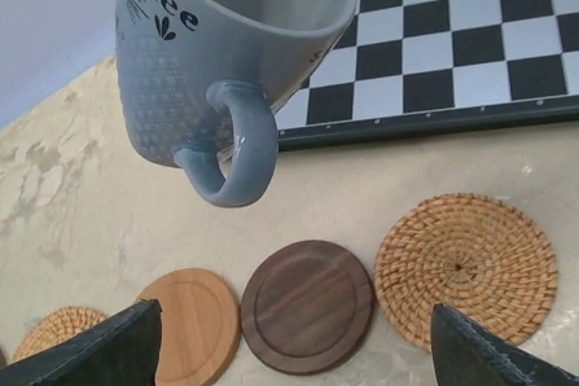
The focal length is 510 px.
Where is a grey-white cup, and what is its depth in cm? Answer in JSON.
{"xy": [227, 25], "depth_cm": 12.7}
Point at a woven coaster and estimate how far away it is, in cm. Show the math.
Pixel: (465, 251)
Endpoints: (375, 277), (556, 264)
Apparent span = sqrt((556 - 375)**2 + (277 - 264)**2) = 181 px
Actual span ~ 10.7 cm
Depth = focal length * actual span / apparent span = 510 * 10.7 / 181 = 30.1 cm
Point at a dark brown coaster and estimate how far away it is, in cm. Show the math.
Pixel: (307, 303)
Endpoints: (285, 371), (328, 242)
Apparent span = sqrt((328 - 285)**2 + (371 - 242)**2) = 136 px
Actual span ~ 8.8 cm
Depth = focal length * actual span / apparent span = 510 * 8.8 / 136 = 33.0 cm
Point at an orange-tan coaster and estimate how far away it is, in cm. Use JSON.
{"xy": [198, 303], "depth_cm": 34.7}
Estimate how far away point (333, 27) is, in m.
0.143
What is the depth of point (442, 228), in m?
0.322
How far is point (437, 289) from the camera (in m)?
0.306
